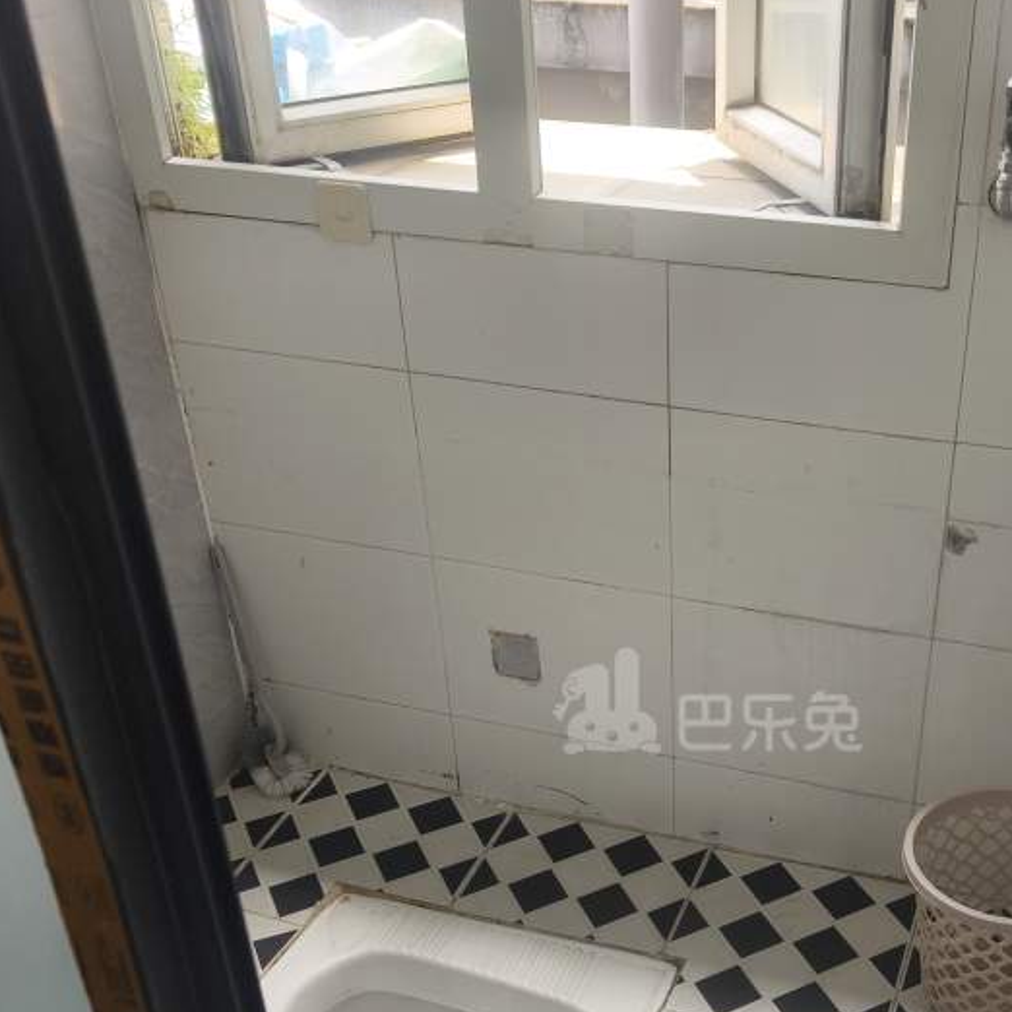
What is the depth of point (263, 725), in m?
1.915
